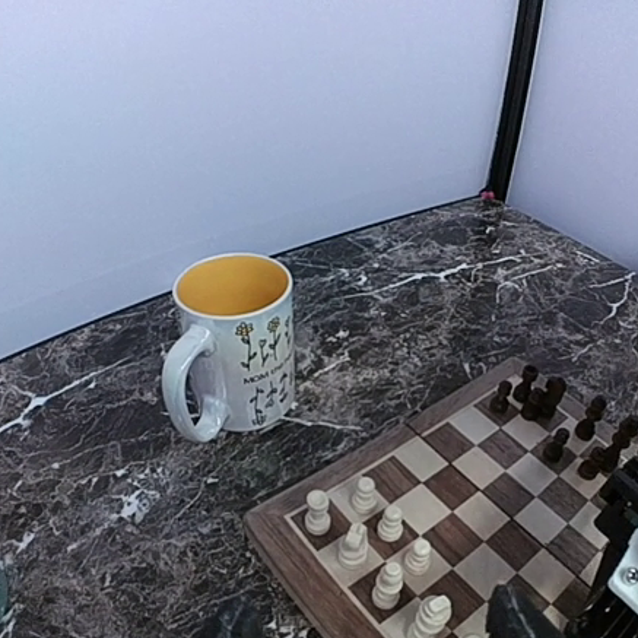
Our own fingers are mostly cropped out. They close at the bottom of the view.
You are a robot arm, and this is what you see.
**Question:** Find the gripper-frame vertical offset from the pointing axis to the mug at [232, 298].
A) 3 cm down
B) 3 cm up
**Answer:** A)

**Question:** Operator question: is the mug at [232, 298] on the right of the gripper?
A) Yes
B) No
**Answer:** B)

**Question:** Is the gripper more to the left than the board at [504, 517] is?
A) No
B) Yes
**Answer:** B)

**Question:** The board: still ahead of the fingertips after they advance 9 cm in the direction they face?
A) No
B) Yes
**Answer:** B)

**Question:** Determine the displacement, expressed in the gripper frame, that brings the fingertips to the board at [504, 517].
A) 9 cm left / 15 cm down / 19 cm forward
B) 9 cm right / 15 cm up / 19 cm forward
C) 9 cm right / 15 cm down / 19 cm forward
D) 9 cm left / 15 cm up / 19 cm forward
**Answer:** C)

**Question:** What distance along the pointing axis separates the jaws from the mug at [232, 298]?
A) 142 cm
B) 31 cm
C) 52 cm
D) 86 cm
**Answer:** B)

